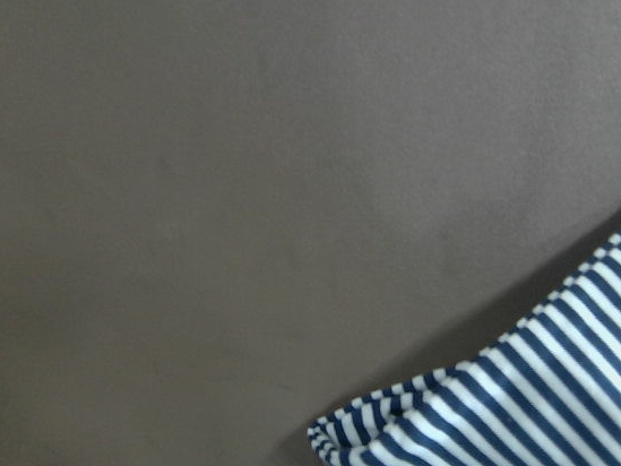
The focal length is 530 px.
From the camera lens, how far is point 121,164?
147 millimetres

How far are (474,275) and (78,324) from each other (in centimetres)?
11.4

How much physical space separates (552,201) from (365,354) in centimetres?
6.9

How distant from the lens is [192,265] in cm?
15.0

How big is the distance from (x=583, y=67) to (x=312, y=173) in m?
0.081

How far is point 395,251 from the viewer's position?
0.150 meters

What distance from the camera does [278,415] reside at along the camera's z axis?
0.155m

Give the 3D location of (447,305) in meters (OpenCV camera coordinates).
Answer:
(0.040, 0.021, 0.151)

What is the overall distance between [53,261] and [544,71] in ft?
0.481

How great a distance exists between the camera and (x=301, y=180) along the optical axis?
147 millimetres

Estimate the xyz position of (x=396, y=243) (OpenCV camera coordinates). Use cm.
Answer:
(2.5, 0.3, 14.9)

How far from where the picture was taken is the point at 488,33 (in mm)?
142

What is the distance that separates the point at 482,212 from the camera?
0.148 m

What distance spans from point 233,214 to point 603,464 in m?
0.120

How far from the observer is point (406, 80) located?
0.473 ft

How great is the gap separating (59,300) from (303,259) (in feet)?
0.229

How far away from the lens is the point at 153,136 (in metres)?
0.146

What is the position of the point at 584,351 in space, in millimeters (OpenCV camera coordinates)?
(72, 31, 135)
